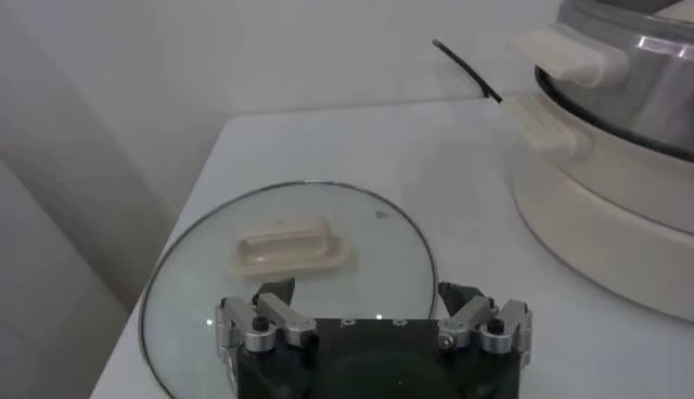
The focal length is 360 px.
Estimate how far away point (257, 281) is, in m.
0.336
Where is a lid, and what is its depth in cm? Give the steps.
Position in the image: (321, 224)
Edges: (140, 335), (413, 224)
Size in pixels = √((413 - 140)² + (335 - 224)²) = 295 px
Actual size ≈ 27.8 cm
Distance = focal length · actual size / size in pixels = 360 · 27.8 / 295 = 33.9 cm
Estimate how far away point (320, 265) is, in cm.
31.8
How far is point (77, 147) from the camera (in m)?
0.616
